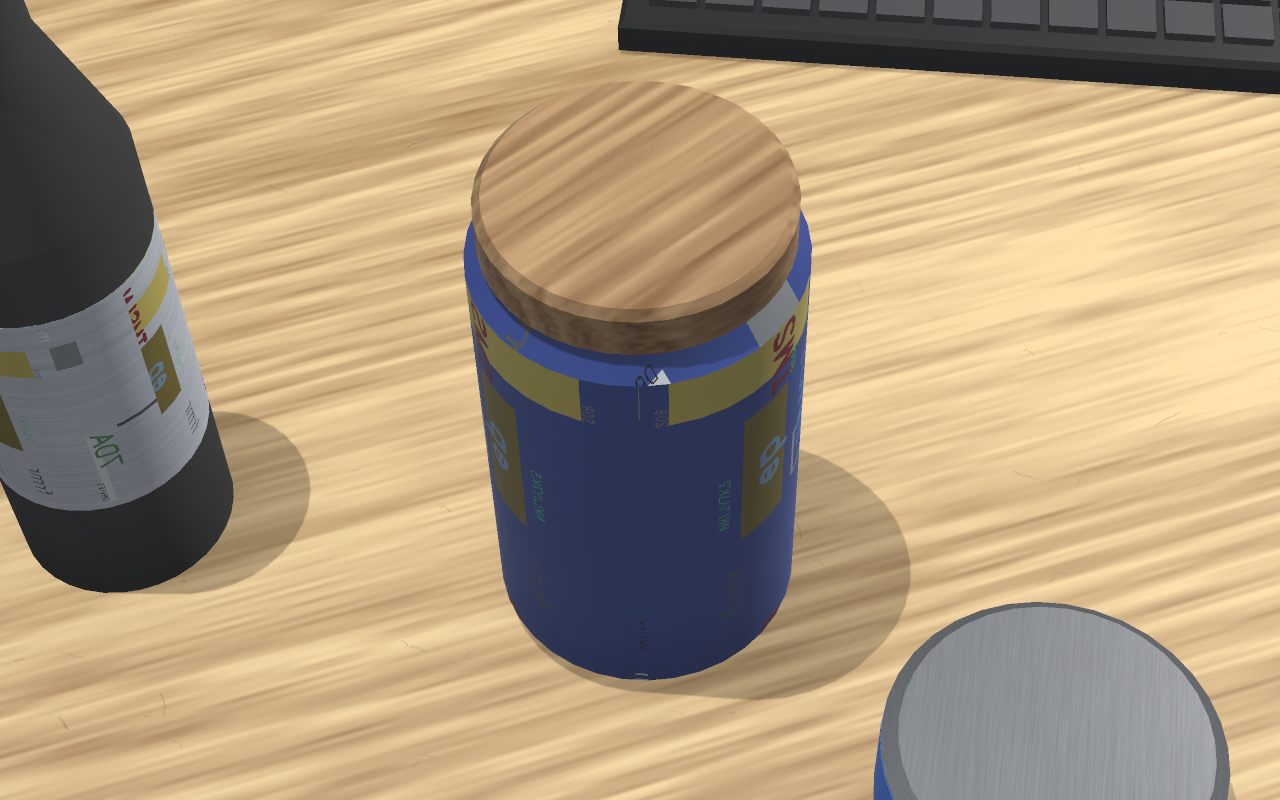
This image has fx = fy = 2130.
Measured point to point, the jar at [641, 372] and the point at [736, 342] are 2cm apart.
The direct distance between the point at [618, 343] and the point at [385, 379] works out to 19cm.
Of the point at [151, 399] and the point at [736, 342], the lower depth value goes to the point at [736, 342].
Relative to the camera, the point at [385, 379] sits at a depth of 64cm.
The real-world distance between the point at [151, 399] and the point at [34, 213] is approximately 8cm.
